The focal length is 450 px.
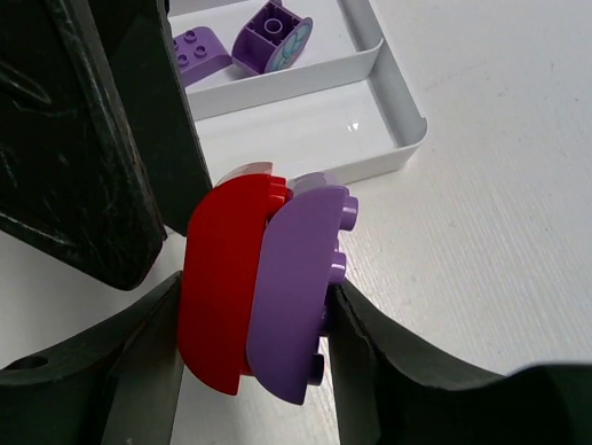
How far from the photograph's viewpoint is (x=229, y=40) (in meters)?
0.377

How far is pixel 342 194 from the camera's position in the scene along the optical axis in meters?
0.113

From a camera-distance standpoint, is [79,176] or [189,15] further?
[189,15]

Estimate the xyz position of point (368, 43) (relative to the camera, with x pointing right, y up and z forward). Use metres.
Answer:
(0.059, 0.147, 0.373)

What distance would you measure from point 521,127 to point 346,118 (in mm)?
147

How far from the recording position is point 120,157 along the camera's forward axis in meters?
0.080

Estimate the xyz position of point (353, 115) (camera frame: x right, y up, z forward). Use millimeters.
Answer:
(46, 86, 368)

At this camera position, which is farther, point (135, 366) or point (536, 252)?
point (536, 252)

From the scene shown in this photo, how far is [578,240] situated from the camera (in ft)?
1.162

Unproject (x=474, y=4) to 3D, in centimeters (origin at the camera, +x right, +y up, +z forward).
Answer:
(16.1, 19.7, 41.4)

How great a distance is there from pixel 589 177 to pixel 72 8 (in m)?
0.405

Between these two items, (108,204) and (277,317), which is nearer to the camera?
(108,204)

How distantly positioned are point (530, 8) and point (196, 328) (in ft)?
1.453

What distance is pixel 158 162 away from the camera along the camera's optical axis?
0.146 meters

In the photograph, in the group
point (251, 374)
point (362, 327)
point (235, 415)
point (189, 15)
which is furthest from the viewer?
point (189, 15)

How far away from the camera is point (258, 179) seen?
4.43 inches

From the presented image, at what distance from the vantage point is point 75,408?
62mm

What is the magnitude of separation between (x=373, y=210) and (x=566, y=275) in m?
0.154

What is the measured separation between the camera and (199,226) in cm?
11.4

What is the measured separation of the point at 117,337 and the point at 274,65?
28.9 centimetres

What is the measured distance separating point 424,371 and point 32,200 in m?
0.076

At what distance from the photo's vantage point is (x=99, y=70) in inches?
3.07

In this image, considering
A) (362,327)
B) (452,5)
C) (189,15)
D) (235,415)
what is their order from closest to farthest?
(362,327) → (235,415) → (189,15) → (452,5)
